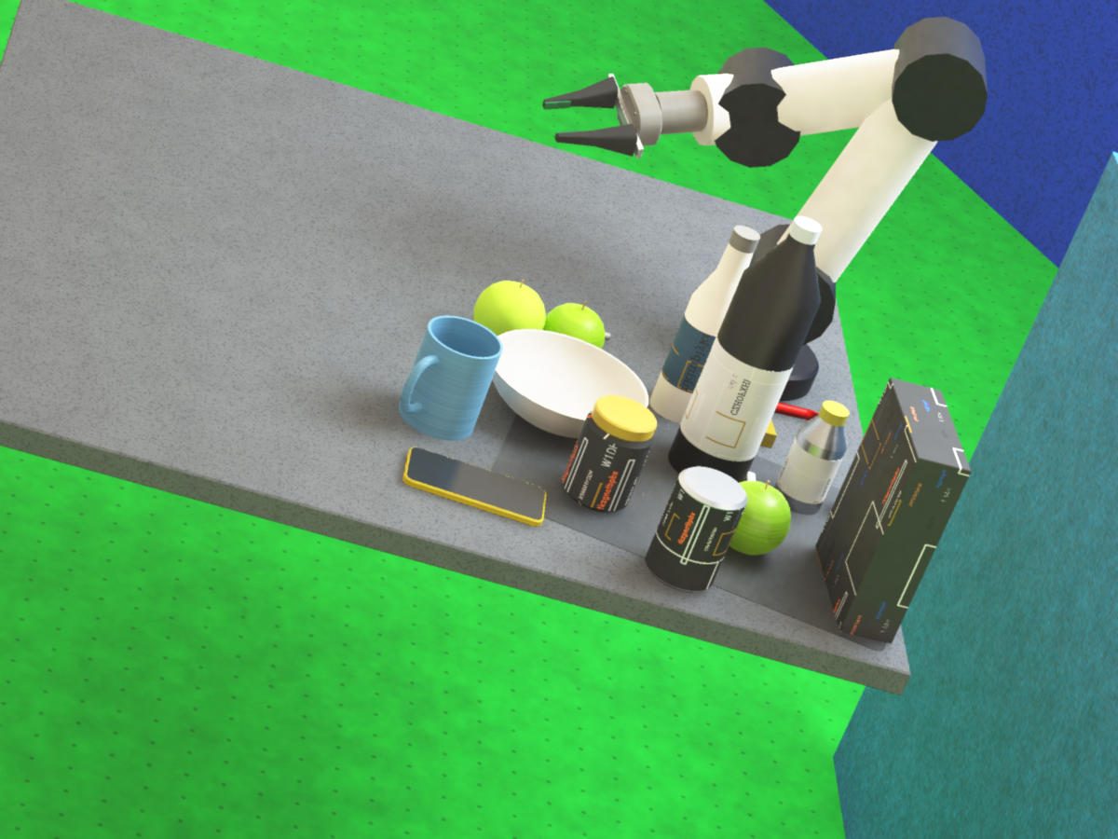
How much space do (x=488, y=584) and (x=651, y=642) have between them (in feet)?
0.821

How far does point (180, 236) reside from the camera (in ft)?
12.073

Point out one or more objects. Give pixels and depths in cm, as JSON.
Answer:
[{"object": "jar", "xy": [609, 454], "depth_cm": 342.7}, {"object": "bottle", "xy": [813, 460], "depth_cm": 357.7}]

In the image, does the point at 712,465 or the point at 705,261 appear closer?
the point at 712,465

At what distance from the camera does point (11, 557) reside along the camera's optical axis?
445.1cm

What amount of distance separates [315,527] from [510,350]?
42.7 cm

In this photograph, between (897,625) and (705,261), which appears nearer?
(897,625)

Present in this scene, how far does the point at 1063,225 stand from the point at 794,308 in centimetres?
310.6

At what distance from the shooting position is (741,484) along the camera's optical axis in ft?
11.409

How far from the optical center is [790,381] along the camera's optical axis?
12.499ft

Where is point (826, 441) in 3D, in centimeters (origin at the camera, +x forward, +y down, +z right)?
(357.0, 2.3, 28.7)

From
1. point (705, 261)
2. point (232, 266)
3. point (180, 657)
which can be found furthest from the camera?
point (180, 657)

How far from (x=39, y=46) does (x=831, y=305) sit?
100.1cm

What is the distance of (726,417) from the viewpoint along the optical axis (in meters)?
3.546

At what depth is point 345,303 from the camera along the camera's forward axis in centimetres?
367.5

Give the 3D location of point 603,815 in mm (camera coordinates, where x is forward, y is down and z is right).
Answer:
(4398, 522, 58)

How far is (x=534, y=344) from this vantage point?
3658 millimetres

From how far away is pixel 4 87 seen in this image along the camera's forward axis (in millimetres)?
3849
